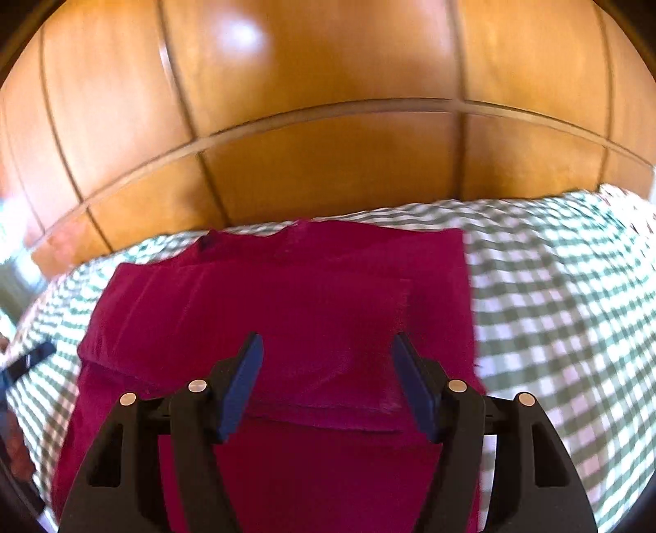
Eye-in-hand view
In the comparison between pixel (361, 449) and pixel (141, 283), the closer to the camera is pixel (361, 449).
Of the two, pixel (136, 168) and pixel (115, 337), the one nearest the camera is pixel (115, 337).
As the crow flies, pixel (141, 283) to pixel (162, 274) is 37 millimeters.
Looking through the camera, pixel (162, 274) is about 236 millimeters away.
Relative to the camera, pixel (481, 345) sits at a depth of 171 millimeters.
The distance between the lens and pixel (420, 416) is 73 millimeters.
